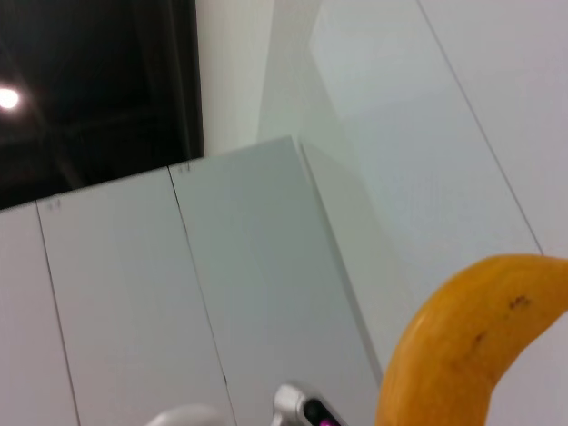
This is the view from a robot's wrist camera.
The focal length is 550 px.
Along the viewing direction, how far away is the surface at (20, 404), in centimetres? Round it. Say it as you would aloud.
One hundred thirty-five centimetres
Depth to the surface at (362, 327), please. (Unit: centimetres) Round it. Say it as you would aloud.
One hundred thirty-eight centimetres
Please tell me the depth of the surface at (77, 306) as seen from the camera. (Unit: centimetres) Round it. Say it as you would aloud.
One hundred forty-two centimetres
What is the depth value of the surface at (272, 359), in centimetres? Round it. Say it as you would aloud.
One hundred thirty-eight centimetres
How far is the surface at (118, 96) from where the picture was taken, in centimetres? Round it. Say it as you would aloud.
Three hundred sixty-eight centimetres
Camera-to-surface at (334, 224) range, in centimetres? Round it. Say it as you would aloud.
One hundred forty-two centimetres
